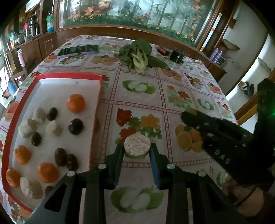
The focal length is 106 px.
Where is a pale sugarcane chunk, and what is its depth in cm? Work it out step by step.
Position in the image: (137, 146)
Endpoints: (123, 146), (150, 144)
Apparent size = √((150 - 123)² + (146 - 144)²) = 27 px
Physical size ≈ 2.8 cm
Depth = focal length × physical size / apparent size = 106 × 2.8 / 27 = 11.0 cm
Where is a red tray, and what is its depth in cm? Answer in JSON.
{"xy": [52, 76], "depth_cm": 18.5}
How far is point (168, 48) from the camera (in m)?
1.002
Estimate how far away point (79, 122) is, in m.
0.153
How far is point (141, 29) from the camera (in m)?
0.826
